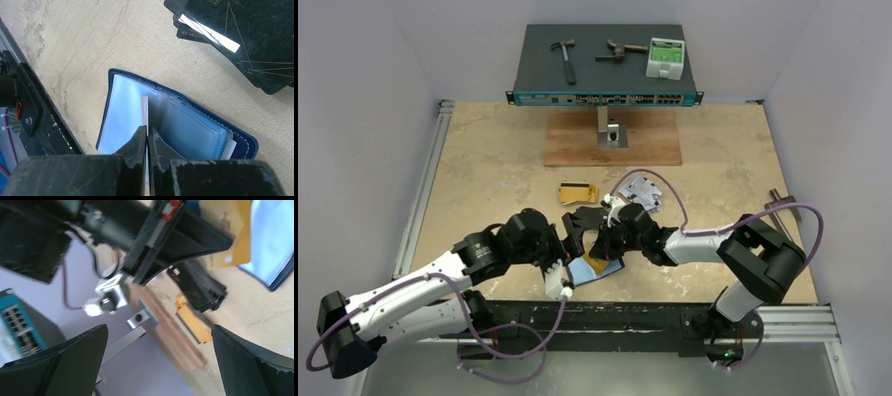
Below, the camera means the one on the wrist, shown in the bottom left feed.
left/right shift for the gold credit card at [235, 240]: 0.091 m right
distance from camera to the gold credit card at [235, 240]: 0.213 m
